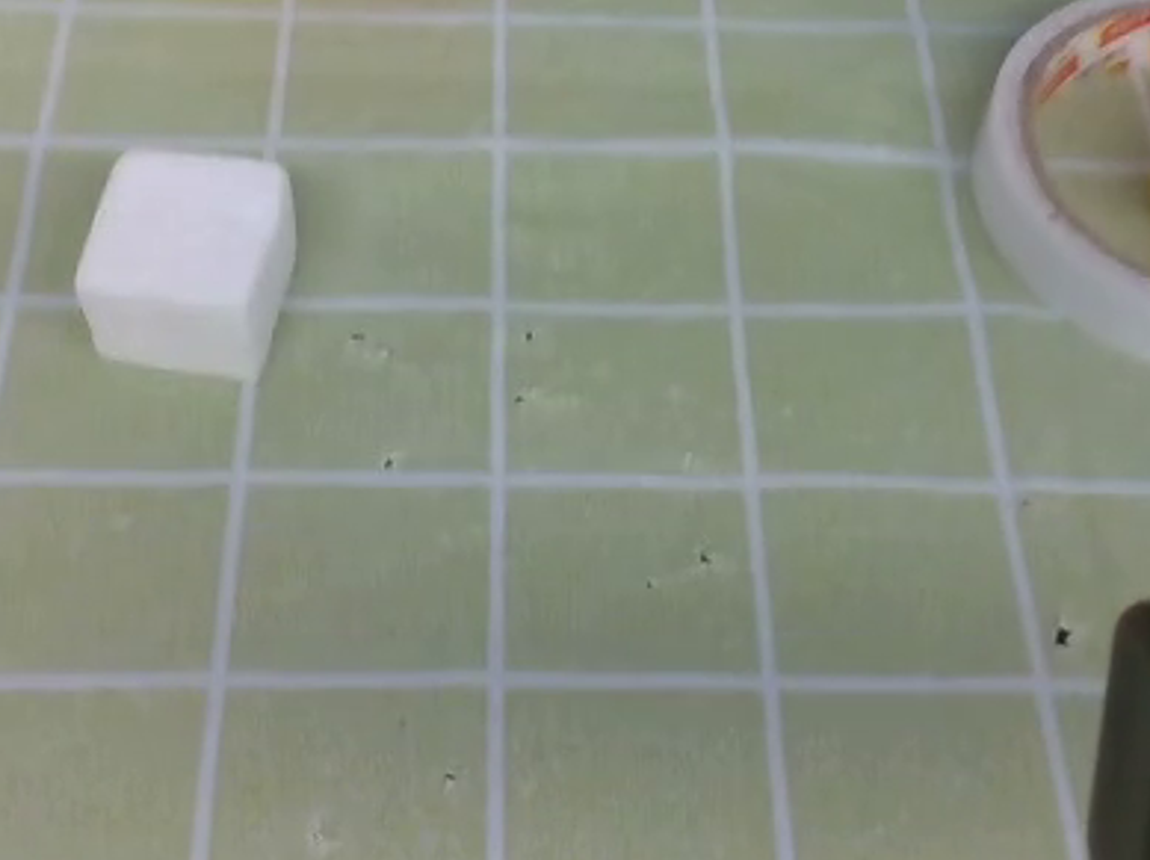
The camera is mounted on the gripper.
Q1. the white block how wide
A1. Just about 4.1 cm.

